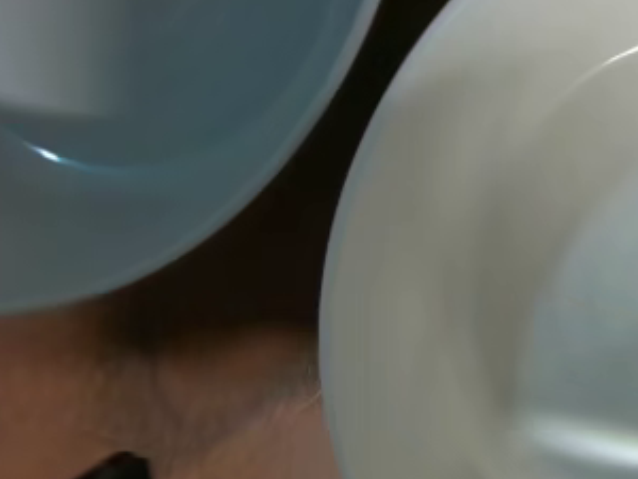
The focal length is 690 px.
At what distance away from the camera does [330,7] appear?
122 millimetres

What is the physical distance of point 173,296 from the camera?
13.7 cm

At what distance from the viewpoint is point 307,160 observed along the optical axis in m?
0.13

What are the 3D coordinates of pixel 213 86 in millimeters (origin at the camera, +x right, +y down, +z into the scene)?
(-19, -28, 129)

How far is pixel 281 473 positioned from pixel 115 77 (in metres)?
0.08

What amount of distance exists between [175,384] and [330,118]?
6.0 centimetres

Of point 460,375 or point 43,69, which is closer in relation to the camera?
point 460,375

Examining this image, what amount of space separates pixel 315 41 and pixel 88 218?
2.06 inches

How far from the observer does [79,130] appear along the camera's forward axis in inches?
5.38

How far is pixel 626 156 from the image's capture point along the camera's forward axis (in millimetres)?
113

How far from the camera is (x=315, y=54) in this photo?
0.12m

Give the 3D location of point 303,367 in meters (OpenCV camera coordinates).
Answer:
(-0.003, 0.024, 0.132)

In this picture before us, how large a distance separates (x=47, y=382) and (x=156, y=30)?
0.241 feet

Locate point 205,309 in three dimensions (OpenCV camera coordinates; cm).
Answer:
(-2.1, 1.4, 13.5)

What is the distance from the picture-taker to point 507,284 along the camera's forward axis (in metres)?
0.12

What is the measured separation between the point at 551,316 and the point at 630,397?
0.067 feet

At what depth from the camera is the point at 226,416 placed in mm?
137

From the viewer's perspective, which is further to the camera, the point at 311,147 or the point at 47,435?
the point at 47,435

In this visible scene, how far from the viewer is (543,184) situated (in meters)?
0.12

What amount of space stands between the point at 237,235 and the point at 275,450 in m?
0.04
